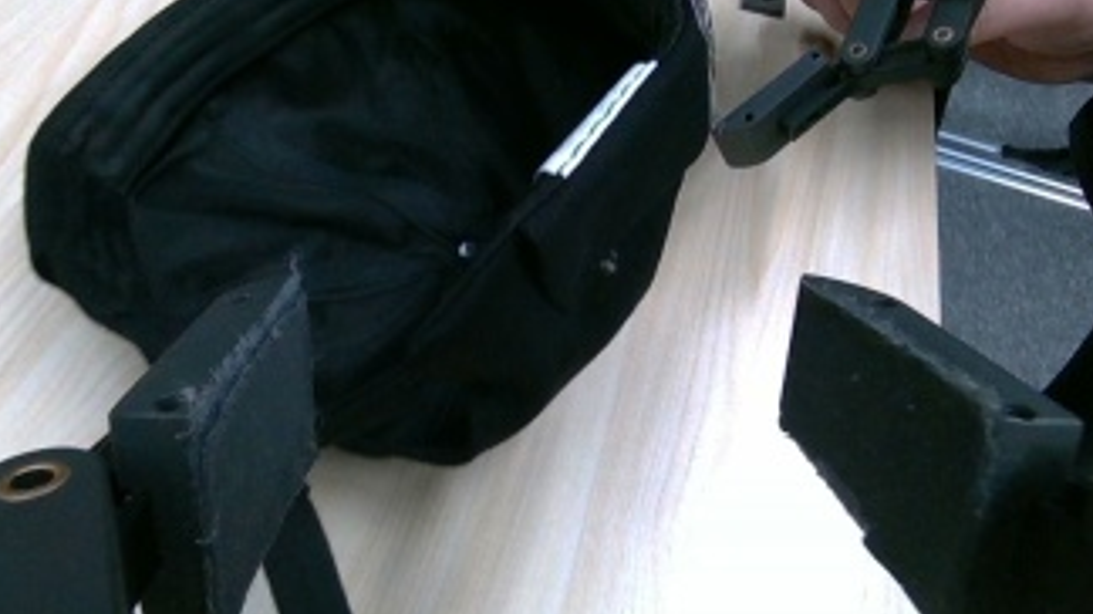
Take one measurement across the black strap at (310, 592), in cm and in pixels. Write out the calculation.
True size ≈ 1.6 cm
Opposite edges: (278, 603), (339, 584)
Size in pixels = √((339 − 278)² + (603 − 584)²) = 64 px
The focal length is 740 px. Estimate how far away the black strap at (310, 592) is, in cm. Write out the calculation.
Distance from the camera = focal length × true size / size in pixels = 740 × 1.6 / 64 = 18.5 cm
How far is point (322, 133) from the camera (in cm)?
27.4
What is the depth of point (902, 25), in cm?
23.3
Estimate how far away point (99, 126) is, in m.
0.25
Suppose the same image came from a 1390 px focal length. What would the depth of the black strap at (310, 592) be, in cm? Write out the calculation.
Distance from the camera = focal length × true size / size in pixels = 1390 × 1.6 / 64 = 34.8 cm
